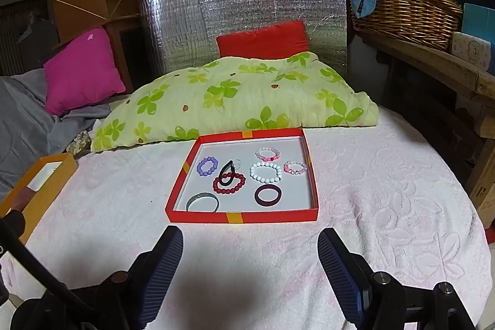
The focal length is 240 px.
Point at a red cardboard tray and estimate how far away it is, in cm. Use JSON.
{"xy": [244, 216], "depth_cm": 38.7}
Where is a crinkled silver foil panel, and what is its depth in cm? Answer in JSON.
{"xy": [244, 6], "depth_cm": 93.5}
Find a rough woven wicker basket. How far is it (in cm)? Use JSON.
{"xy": [406, 9], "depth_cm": 49.6}
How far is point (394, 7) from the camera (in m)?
0.519
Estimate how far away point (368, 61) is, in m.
1.002
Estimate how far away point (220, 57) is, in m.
1.069
